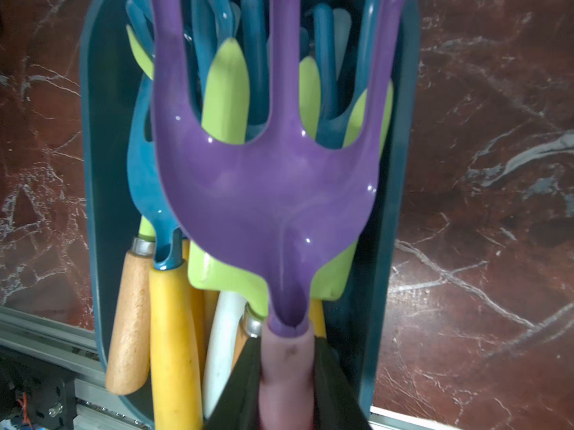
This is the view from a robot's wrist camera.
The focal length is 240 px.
Please report the distance between the lens and the spot at pixel <447, 186>. (Unit: inches) Format: JSON
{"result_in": 5.9}
Along the viewing direction, how far away is the spot at pixel <45, 284> (inches)? Format: JSON
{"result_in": 10.4}
So is the spot at pixel <376, 310> further from the camera than 6 inches, would you say? Format: JSON
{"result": false}
Checking: how far is the spot at pixel <458, 87> from the spot at pixel <50, 399> (inches)? Format: JSON
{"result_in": 18.5}
How far back from the lens is the spot at pixel <516, 397> (inches)? Format: JSON
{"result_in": 6.1}
Please report the distance between the lens and the spot at pixel <50, 399>. (Unit: inches) Format: JSON
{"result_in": 10.7}
